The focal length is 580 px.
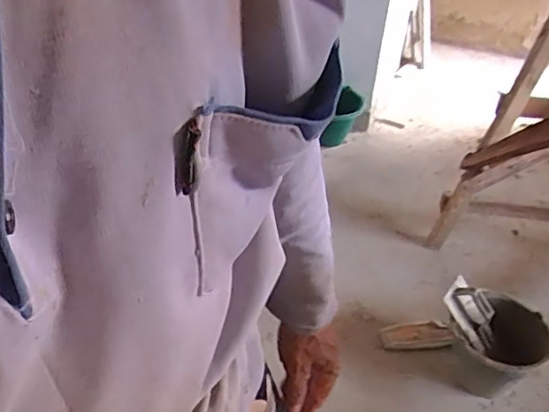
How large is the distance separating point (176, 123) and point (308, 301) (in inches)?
13.40

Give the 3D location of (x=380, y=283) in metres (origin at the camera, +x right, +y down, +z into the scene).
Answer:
(0.345, 0.253, 1.874)

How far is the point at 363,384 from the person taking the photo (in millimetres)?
1434

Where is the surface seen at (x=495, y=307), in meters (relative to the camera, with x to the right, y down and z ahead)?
(0.544, 0.250, 1.422)

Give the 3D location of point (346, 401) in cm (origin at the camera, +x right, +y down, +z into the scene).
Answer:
(17.2, 47.1, 136.9)

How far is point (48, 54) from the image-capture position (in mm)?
166

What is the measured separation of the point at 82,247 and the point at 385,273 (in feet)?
5.76

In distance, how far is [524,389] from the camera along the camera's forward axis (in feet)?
4.67

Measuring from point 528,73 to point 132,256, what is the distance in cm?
131.8

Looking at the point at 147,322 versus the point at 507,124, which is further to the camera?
the point at 507,124

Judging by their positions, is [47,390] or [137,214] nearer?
[137,214]

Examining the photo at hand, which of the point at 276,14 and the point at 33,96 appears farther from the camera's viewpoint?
the point at 276,14

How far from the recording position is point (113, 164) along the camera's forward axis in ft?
0.62

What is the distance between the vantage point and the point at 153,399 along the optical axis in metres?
0.26

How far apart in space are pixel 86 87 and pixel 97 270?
0.225ft

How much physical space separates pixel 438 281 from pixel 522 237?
389 millimetres

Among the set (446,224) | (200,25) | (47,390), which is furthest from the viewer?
(446,224)

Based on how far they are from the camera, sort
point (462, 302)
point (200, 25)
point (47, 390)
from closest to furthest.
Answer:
point (200, 25)
point (47, 390)
point (462, 302)

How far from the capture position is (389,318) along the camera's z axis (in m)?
1.72

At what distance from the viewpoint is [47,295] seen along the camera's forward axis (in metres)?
0.20

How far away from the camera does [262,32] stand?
216 mm

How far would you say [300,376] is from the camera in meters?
0.55

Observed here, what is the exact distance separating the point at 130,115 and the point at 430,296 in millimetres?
1593
